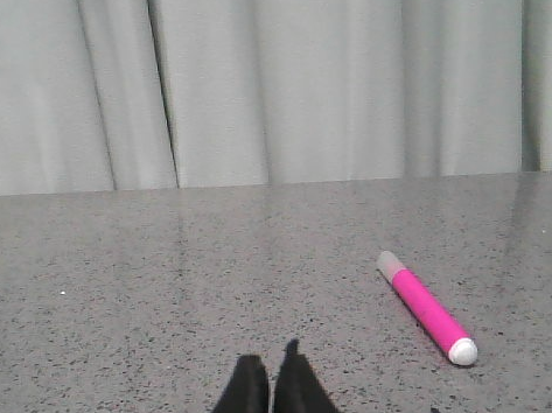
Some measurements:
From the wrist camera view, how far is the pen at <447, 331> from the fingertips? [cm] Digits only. 21.6
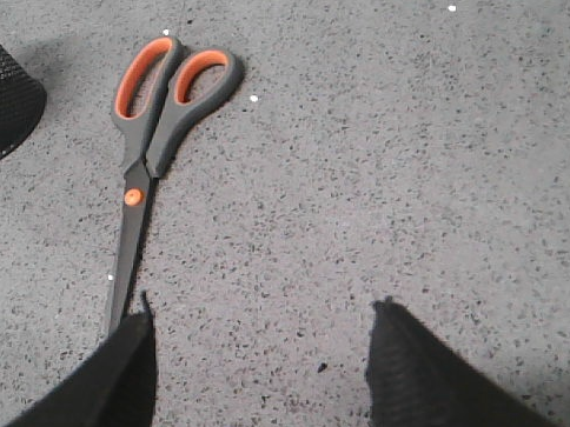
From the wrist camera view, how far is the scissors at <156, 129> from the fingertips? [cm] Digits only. 23.7
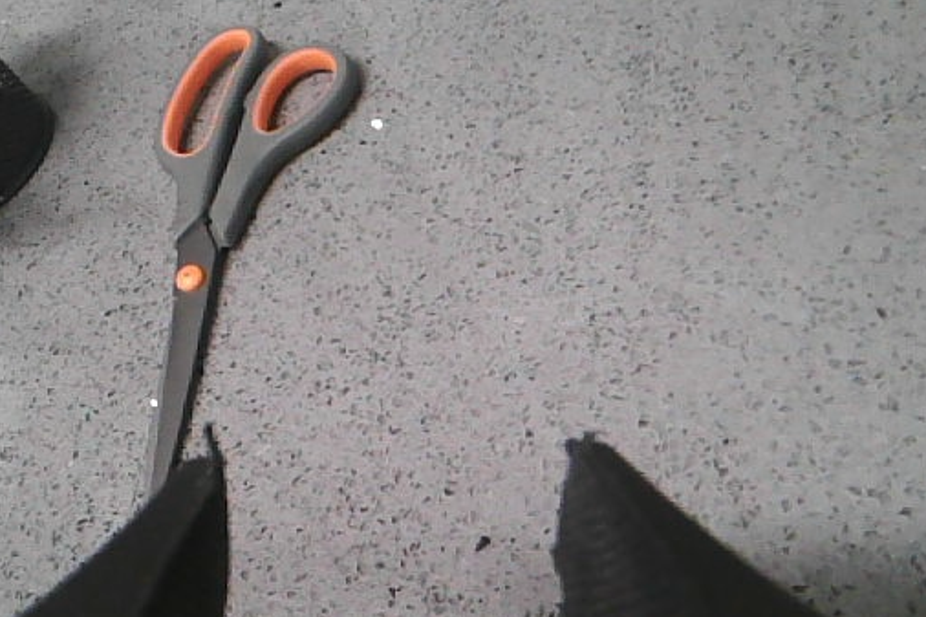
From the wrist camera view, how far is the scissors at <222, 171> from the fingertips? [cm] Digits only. 24.0
